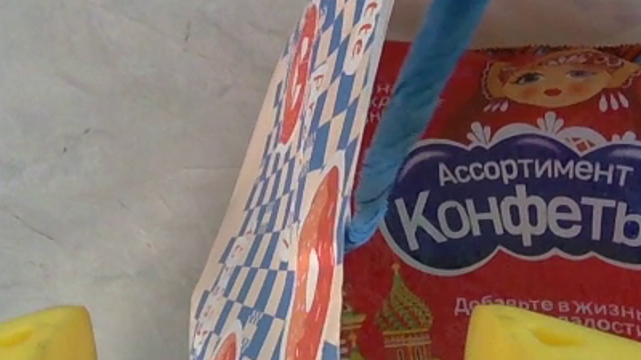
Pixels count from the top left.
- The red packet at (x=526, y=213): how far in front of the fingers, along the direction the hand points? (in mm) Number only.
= 150
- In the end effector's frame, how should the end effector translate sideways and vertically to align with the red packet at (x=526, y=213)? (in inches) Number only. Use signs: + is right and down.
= (4.2, 3.4)
